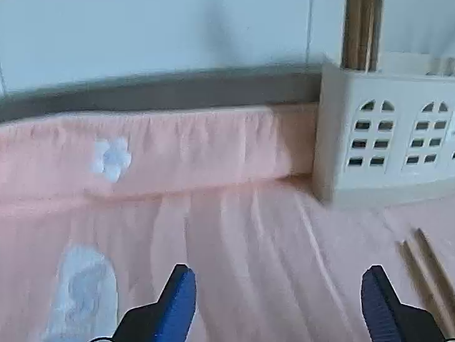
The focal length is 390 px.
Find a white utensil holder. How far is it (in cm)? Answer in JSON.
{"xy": [399, 147], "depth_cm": 35.4}
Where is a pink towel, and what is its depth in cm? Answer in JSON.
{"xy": [249, 247], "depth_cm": 32.9}
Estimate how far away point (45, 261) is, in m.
0.293
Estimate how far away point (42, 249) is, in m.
0.305
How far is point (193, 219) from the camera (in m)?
0.353
